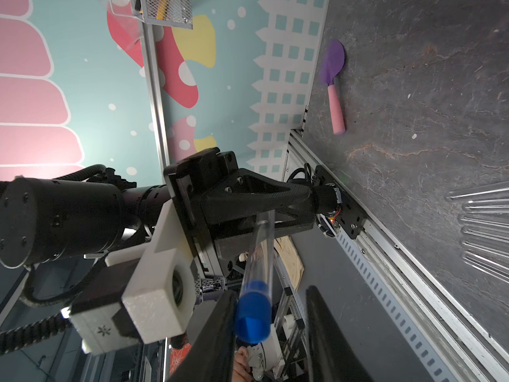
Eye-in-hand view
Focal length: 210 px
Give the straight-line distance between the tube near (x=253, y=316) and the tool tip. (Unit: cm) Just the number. 1.4
